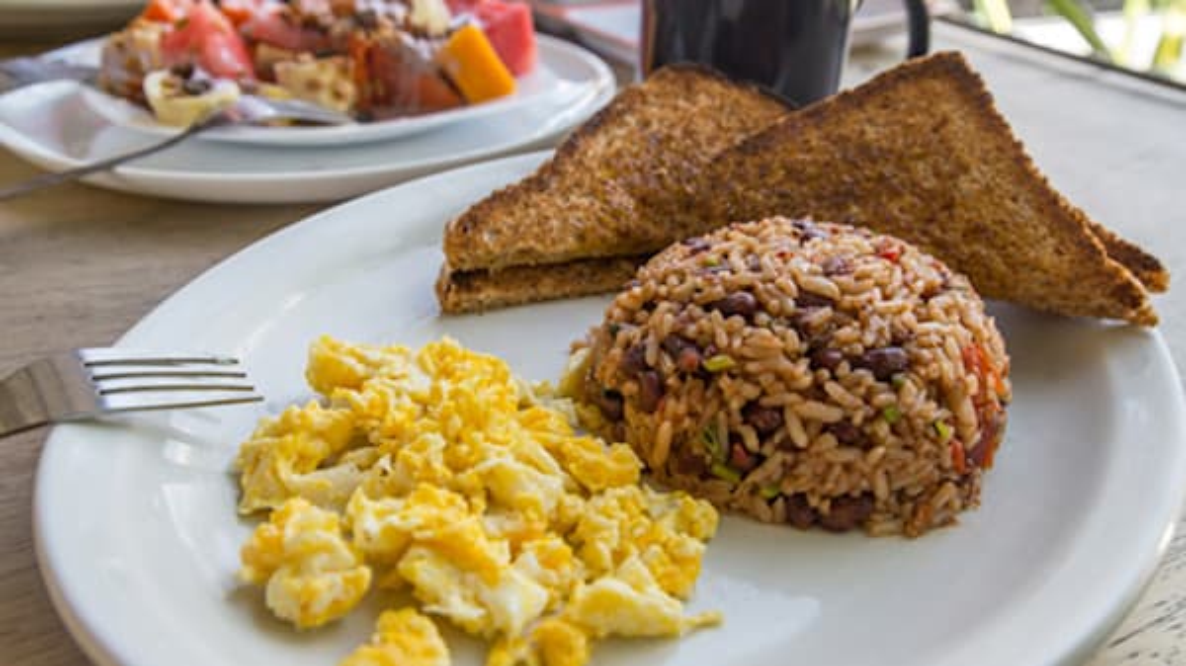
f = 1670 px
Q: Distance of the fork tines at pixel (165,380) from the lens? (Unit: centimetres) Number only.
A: 40.0
